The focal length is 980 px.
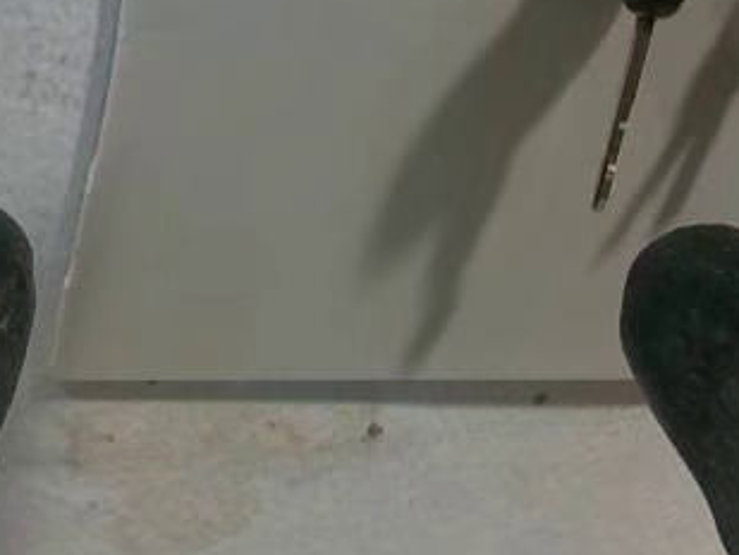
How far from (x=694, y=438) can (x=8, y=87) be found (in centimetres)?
14.7

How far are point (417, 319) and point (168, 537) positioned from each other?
8.9 centimetres

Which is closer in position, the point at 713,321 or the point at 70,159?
the point at 713,321

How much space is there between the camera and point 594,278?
0.276m

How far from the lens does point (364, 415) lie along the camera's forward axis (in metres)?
0.272

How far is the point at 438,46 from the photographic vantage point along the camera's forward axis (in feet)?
0.721

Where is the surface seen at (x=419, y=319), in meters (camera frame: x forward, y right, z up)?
(0.260, 0.012, -0.011)

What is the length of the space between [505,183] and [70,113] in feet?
0.358

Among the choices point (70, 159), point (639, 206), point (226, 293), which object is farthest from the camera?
point (639, 206)

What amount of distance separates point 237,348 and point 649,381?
150mm

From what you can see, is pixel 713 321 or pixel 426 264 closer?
pixel 713 321

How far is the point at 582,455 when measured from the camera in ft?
1.040

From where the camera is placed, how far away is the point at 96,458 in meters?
0.243

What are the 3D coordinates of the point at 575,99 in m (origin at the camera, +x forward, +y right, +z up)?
(0.242, 0.050, 0.044)

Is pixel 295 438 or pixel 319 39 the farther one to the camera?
pixel 295 438

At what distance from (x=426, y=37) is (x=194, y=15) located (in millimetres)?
54

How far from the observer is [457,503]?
12.04 inches

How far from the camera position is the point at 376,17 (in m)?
0.210

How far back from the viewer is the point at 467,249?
0.832ft

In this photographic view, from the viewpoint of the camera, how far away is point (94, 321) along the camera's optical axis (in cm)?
22.2

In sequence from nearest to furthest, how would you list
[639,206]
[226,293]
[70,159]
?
[70,159], [226,293], [639,206]

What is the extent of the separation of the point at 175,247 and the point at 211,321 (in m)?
0.023

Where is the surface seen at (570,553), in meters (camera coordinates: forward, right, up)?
(0.340, 0.065, -0.090)
